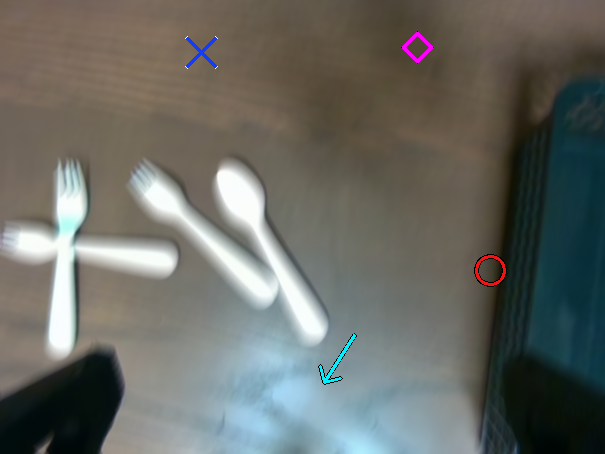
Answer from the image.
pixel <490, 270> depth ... 33.1 cm
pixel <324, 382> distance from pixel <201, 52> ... 30.1 cm
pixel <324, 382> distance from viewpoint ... 33.7 cm
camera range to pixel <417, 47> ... 34.2 cm
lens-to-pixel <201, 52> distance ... 35.6 cm
